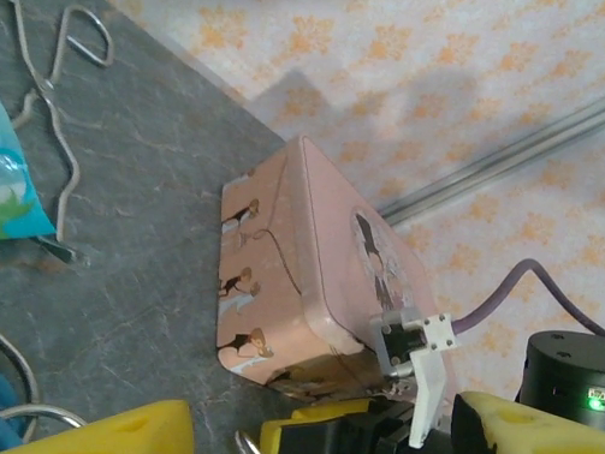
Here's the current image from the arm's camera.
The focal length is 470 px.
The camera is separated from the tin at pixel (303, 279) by 30.0 cm.
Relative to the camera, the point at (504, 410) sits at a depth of 7.8 cm.
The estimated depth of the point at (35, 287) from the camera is 22.7 cm.
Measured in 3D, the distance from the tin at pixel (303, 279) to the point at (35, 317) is 14.8 cm.
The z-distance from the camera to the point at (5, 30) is 28.4 cm.
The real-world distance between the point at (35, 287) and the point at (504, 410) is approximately 22.0 cm.
